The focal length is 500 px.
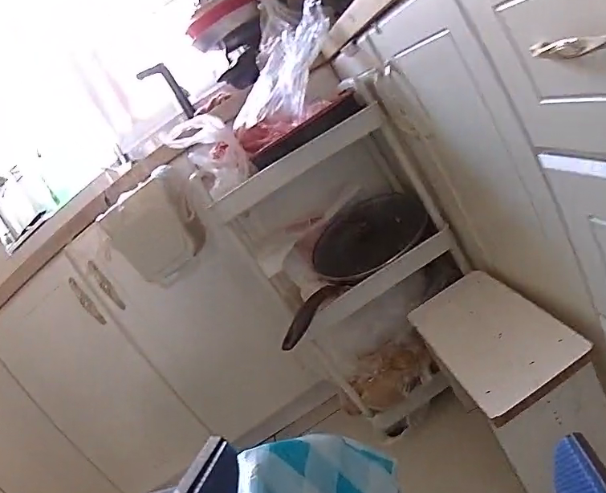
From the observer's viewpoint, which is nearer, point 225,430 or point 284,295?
point 284,295

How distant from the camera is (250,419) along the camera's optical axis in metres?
1.241

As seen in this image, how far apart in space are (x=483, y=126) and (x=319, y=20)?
48.4 centimetres

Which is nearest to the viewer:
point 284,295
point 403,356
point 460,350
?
point 460,350

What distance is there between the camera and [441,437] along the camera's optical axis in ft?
3.045

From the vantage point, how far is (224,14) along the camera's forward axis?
1.250 meters

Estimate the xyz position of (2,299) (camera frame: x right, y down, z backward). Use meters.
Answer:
(-0.792, 0.101, -1.110)

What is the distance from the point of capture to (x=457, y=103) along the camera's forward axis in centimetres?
59.9

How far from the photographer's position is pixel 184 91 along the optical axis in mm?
1494

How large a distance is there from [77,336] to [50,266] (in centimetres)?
18.7

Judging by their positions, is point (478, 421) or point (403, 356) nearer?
point (478, 421)

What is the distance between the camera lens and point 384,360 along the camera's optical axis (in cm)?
100.5

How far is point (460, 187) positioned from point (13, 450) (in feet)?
4.526

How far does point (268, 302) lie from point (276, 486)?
0.730 meters

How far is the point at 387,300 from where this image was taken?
3.279 ft

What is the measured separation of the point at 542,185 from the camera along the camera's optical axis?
1.662ft

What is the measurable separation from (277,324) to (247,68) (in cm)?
74.5

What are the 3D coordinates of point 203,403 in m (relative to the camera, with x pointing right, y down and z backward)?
(-0.268, 0.394, -1.220)

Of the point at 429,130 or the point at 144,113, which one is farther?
the point at 144,113

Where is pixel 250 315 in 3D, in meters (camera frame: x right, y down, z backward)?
(-0.128, 0.162, -1.185)

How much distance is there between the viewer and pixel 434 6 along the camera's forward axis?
0.494m

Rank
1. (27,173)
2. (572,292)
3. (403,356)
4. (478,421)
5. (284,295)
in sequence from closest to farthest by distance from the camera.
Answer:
(572,292) → (478,421) → (403,356) → (284,295) → (27,173)

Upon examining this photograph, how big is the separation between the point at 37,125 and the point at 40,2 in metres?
0.487
